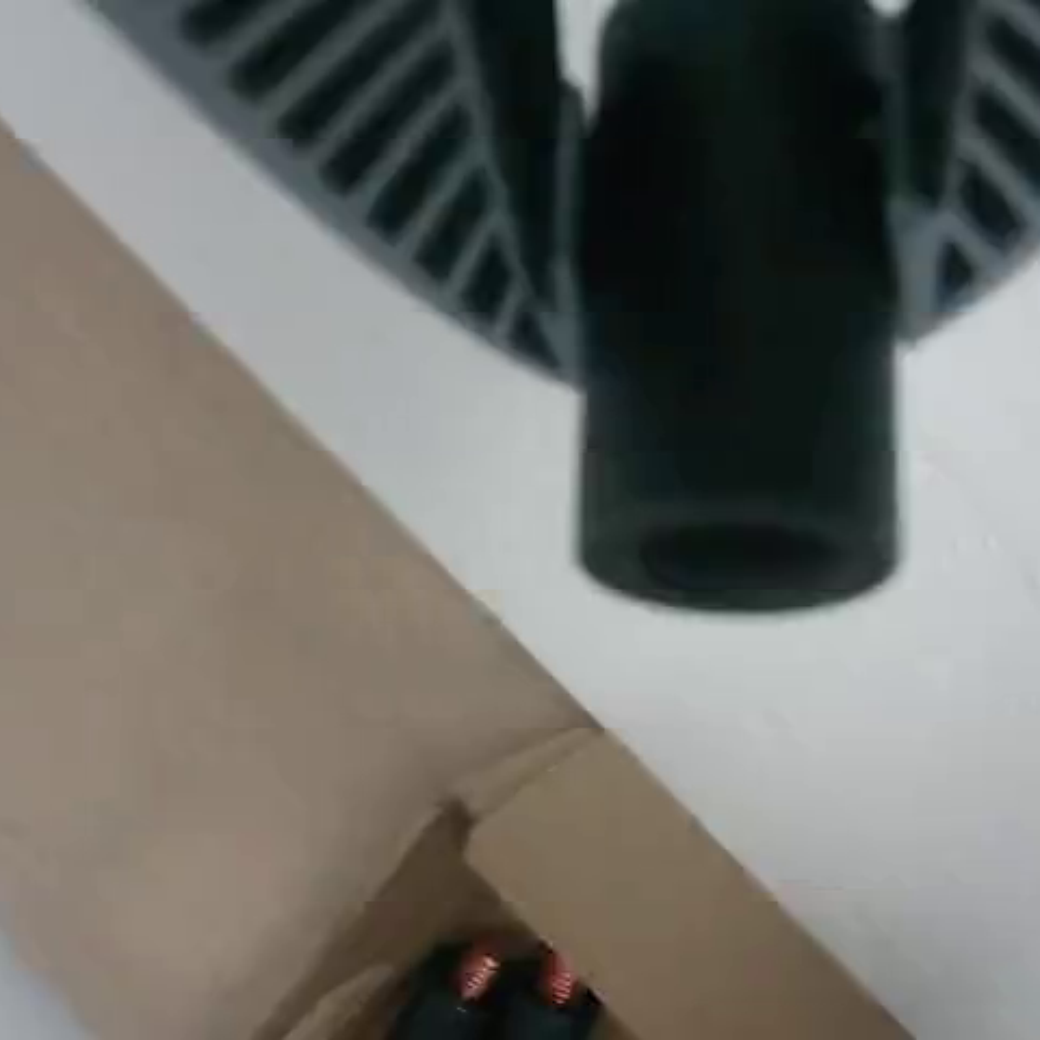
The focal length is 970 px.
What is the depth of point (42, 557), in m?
0.272
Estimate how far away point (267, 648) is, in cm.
27.7
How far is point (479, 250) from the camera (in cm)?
6.0
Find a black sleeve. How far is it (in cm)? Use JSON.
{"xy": [737, 434], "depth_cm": 5.8}
